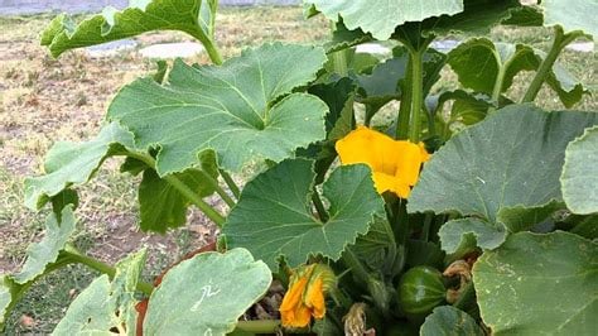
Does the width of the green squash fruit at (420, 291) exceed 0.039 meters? Yes
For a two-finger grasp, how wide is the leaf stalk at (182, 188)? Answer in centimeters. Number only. 1.2
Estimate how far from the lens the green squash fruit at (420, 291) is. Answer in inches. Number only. 67.3
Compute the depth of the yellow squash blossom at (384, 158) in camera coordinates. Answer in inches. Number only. 70.4
